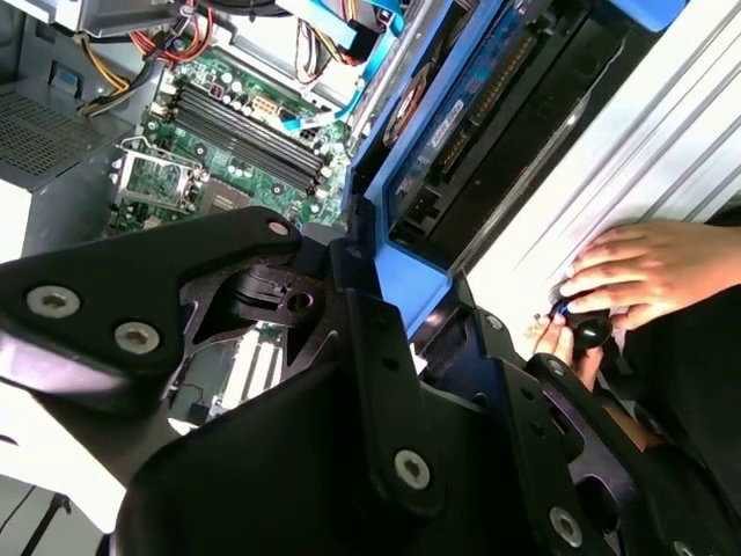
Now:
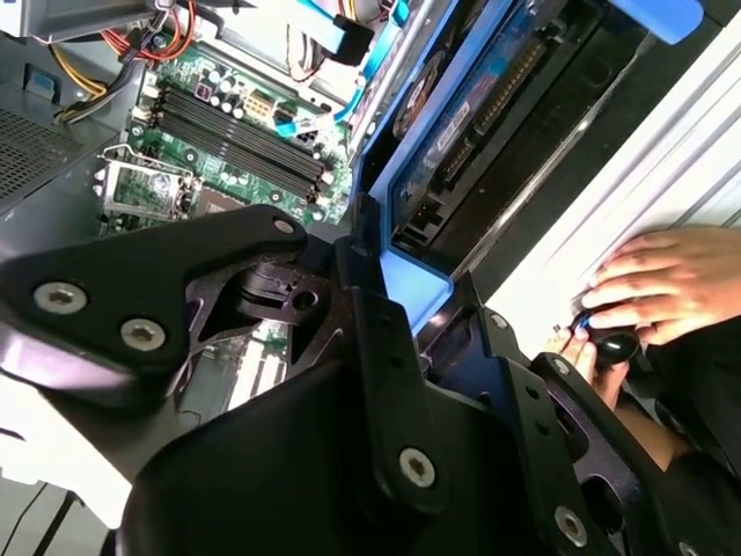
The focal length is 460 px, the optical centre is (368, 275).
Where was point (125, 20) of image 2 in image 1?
[154, 23]
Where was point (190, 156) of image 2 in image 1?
[200, 150]
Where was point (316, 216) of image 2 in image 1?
[314, 208]
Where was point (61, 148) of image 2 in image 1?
[85, 137]
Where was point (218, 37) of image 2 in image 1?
[231, 43]
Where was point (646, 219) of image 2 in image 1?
[617, 213]
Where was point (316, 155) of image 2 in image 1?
[316, 152]
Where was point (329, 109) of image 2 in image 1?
[329, 110]
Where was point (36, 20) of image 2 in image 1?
[90, 17]
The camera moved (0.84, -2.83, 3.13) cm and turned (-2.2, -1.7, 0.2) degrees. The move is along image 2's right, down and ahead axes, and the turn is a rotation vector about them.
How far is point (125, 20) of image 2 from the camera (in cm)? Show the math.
In image 1: (154, 23)
Lens distortion: small
Without the rotation = (154, 23) rotated by (2.2, 1.7, -0.2) degrees = (165, 4)
Disparity in x = 165 - 125 = 40 px
Pixels from centre = 165 - 368 = -203 px
Depth = (focal length · move right - pixels from centre · move ahead) / disparity = (460 · 0.84 - (-203) · 3.13) / 40 = (386.4 - (-635.39)) / 40 = 1021.79 / 40 = 25.5 cm
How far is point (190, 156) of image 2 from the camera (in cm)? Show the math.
In image 1: (200, 150)
Lens distortion: small
Without the rotation = (200, 150) rotated by (2.2, 1.7, -0.2) degrees = (213, 133)
Disparity in x = 213 - 190 = 23 px
Pixels from centre = 213 - 368 = -155 px
Depth = (focal length · move right - pixels from centre · move ahead) / disparity = (460 · 0.84 - (-155) · 3.13) / 23 = (386.4 - (-485.15)) / 23 = 871.55 / 23 = 37.9 cm
